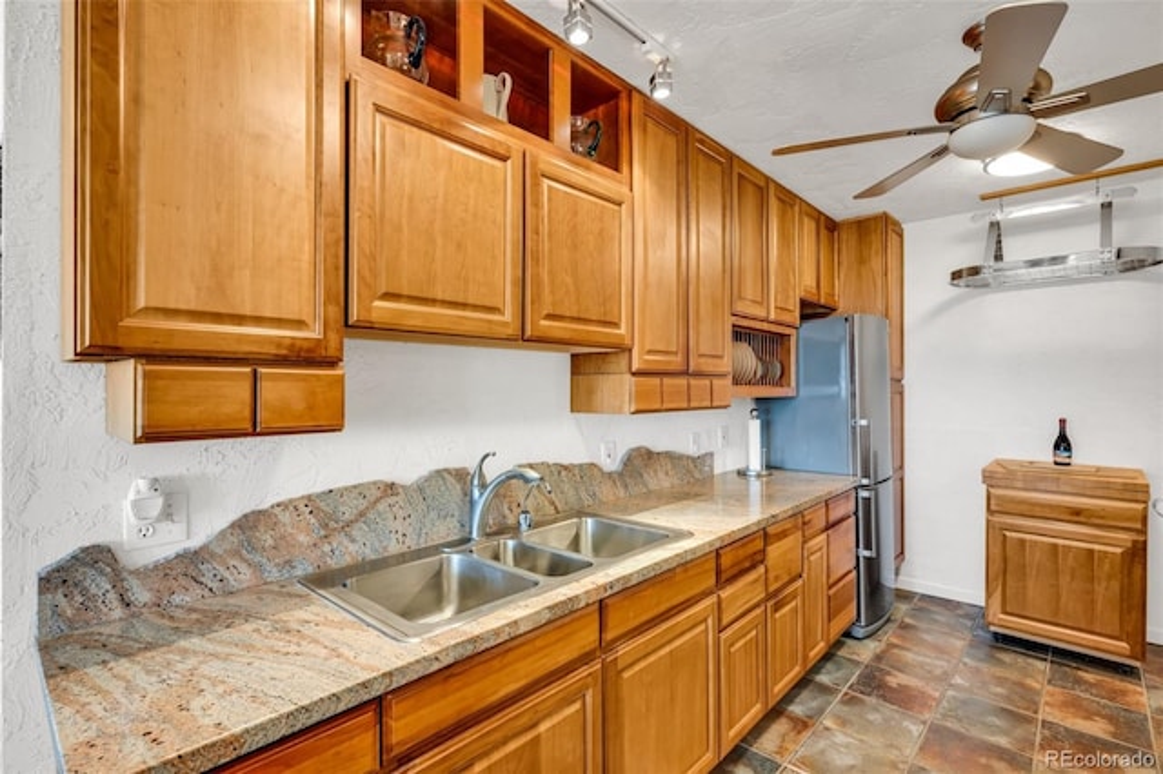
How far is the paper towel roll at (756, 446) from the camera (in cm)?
312.1
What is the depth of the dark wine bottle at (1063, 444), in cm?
317.2
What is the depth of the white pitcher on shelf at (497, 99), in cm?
171.1
